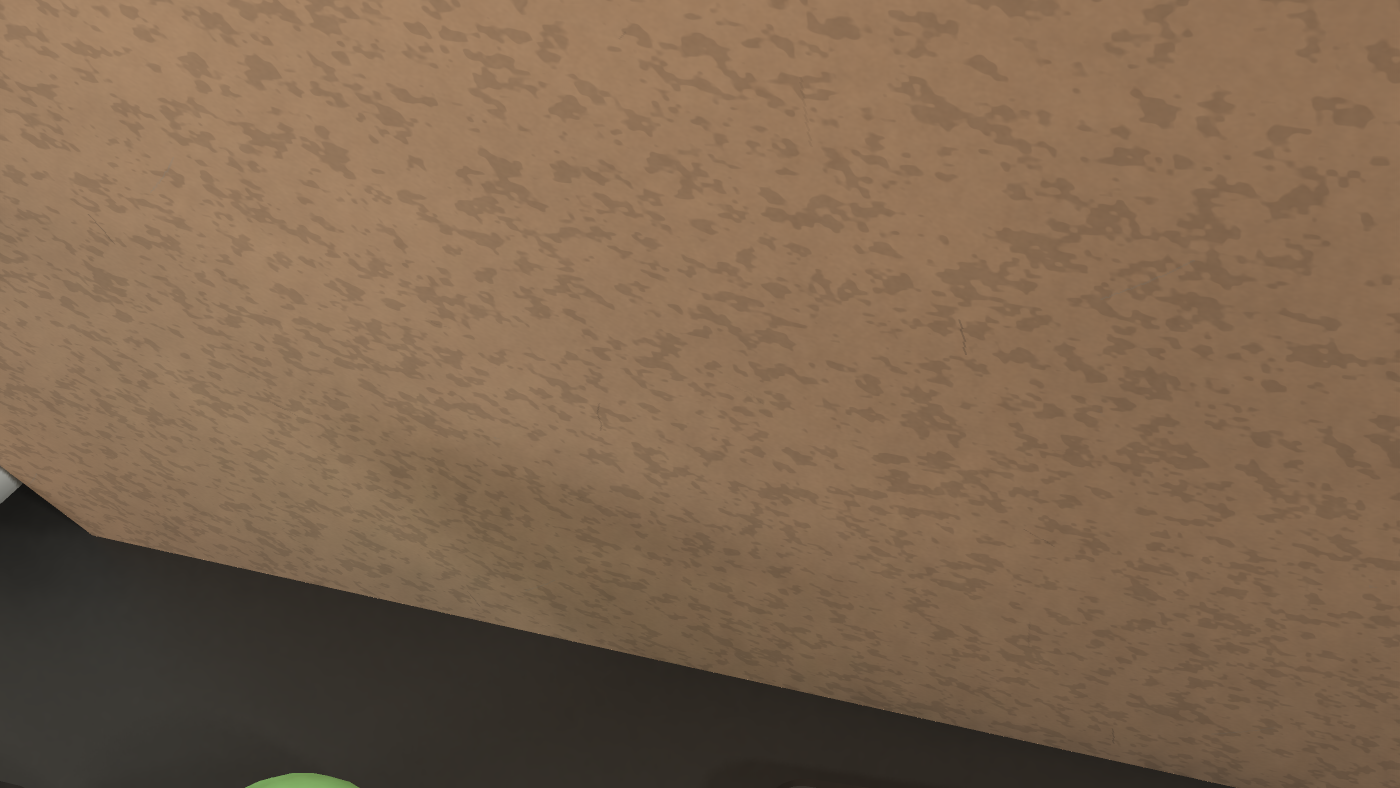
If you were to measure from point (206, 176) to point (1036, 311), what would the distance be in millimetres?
107

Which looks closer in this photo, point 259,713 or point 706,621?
point 706,621

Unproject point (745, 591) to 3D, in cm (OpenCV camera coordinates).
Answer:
(0.8, 3.3, 30.6)

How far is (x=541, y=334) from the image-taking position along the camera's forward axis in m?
0.243

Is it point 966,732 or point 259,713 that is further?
point 259,713

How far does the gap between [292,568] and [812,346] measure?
20.1 cm

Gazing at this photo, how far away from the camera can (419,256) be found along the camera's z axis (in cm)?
23.4

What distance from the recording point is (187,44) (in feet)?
0.675

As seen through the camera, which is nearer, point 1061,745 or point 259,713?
point 1061,745

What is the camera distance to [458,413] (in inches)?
10.94

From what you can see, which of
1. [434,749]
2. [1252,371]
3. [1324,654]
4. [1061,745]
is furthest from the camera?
[434,749]

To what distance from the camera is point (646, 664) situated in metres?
0.359

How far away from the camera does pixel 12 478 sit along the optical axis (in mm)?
412

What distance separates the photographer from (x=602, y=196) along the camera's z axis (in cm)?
20.5

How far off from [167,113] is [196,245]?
0.116 feet

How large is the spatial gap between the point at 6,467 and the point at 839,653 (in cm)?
19.1

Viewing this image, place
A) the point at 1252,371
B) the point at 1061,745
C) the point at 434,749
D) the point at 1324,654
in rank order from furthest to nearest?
the point at 434,749
the point at 1061,745
the point at 1324,654
the point at 1252,371

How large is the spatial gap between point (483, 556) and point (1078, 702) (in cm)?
11.0

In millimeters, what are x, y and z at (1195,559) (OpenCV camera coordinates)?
(64, 21, 237)

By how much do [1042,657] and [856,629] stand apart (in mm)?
33

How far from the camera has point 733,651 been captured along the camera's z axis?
33.8 cm

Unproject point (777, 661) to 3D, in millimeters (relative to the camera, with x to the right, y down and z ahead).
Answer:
(14, 49, 334)

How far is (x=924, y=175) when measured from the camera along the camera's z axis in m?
0.180
